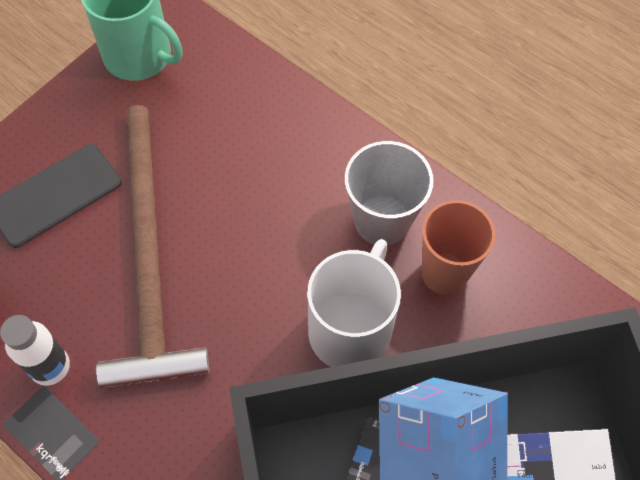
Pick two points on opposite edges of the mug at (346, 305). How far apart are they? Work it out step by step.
Actual size ≈ 9.2 cm
Endpoints: (308, 313), (399, 295)
Size in the image = √((399 − 308)² + (313 − 295)²) = 93 px
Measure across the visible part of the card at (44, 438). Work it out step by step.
Actual size ≈ 5.2 cm
Endpoints: (31, 452), (70, 413)
Size in the image = √((70 − 31)² + (452 − 413)²) = 55 px
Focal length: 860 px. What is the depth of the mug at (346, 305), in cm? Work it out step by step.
Depth = focal length × actual size ÷ size in the image = 860 × 9.2 ÷ 93 = 85.1 cm
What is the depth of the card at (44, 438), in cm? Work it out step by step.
Depth = focal length × actual size ÷ size in the image = 860 × 5.2 ÷ 55 = 81.3 cm
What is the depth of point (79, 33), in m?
2.069
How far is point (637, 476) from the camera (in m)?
0.828
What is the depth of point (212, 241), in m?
0.952
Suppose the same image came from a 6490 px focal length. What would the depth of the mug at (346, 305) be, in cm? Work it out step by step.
Depth = focal length × actual size ÷ size in the image = 6490 × 9.2 ÷ 93 = 642.0 cm
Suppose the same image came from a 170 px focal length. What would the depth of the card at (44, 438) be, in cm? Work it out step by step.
Depth = focal length × actual size ÷ size in the image = 170 × 5.2 ÷ 55 = 16.1 cm
